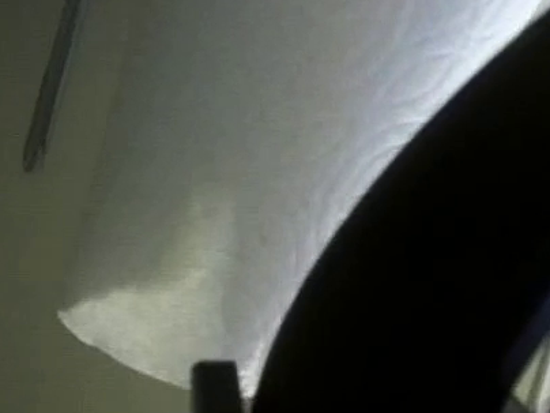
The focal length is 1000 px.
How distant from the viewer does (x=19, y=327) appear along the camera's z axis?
2.56 meters

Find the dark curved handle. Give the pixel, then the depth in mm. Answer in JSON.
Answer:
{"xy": [434, 261], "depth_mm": 124}

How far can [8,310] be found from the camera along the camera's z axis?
257.8 centimetres

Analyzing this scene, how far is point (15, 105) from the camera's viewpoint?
8.330ft

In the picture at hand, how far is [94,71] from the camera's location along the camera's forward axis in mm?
2450

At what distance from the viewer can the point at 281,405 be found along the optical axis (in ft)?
0.43

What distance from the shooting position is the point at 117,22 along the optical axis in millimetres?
2423

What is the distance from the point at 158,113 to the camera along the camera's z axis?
310 millimetres
